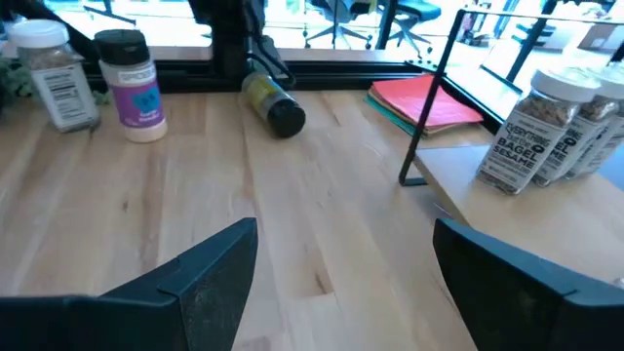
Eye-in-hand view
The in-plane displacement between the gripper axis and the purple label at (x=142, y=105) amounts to 0.196 m to the left and 0.010 m up.
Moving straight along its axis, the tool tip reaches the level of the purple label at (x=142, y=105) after 0.239 m.
